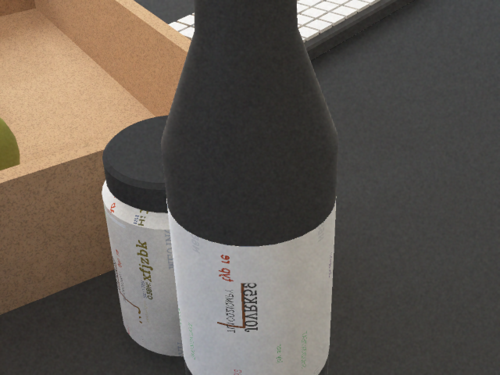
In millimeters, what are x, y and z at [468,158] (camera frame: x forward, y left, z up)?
(497, -142, 19)

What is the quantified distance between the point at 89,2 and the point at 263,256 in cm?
40.0

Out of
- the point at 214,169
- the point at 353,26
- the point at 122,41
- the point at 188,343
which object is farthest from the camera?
the point at 353,26

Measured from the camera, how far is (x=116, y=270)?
34.9 centimetres

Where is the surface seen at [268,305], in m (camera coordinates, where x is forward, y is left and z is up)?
(0.262, -0.006, -0.040)

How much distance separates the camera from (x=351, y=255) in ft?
1.378

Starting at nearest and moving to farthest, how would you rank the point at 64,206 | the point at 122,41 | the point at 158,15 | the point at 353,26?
1. the point at 64,206
2. the point at 122,41
3. the point at 353,26
4. the point at 158,15

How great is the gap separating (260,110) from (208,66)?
0.020 m

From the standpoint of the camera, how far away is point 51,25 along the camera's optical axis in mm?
692

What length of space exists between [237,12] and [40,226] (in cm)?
20.0

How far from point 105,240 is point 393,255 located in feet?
0.512

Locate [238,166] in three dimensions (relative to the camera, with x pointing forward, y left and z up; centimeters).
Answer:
(23.2, 0.3, 0.7)

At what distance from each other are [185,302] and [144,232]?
4.8cm

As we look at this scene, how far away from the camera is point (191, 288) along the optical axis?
10.61 inches

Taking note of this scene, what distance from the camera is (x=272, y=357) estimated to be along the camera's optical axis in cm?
27.7

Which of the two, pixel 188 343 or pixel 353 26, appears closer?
pixel 188 343

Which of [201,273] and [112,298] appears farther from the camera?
[112,298]

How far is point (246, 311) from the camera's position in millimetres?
263

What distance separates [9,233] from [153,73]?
0.191m

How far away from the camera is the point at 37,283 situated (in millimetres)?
393

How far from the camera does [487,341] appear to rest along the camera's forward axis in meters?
0.365

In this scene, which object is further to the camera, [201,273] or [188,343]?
[188,343]

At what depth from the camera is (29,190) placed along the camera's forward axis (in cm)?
36.4
